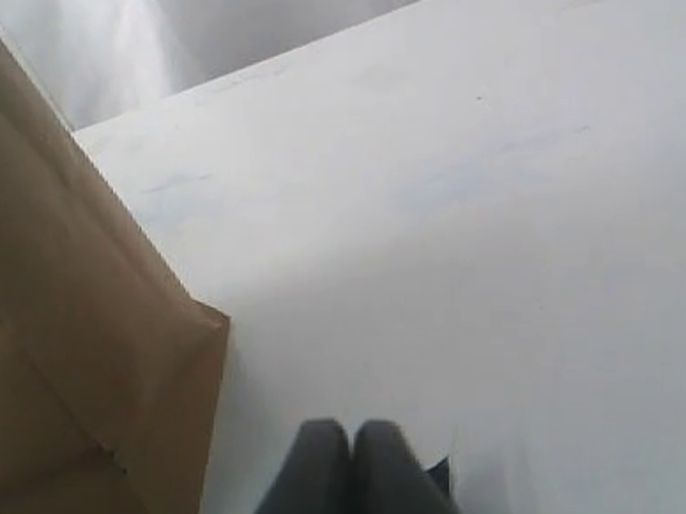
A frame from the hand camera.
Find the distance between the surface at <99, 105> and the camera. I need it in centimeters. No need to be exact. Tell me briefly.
About 92 cm from the camera.
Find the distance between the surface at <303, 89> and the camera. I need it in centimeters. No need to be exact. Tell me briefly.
About 68 cm from the camera.
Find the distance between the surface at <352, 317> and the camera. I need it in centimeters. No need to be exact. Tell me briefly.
About 43 cm from the camera.
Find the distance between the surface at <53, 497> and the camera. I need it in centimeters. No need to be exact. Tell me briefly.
About 33 cm from the camera.
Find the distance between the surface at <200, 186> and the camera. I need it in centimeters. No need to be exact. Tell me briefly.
About 62 cm from the camera.
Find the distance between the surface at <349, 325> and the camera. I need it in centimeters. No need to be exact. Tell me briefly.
About 42 cm from the camera.
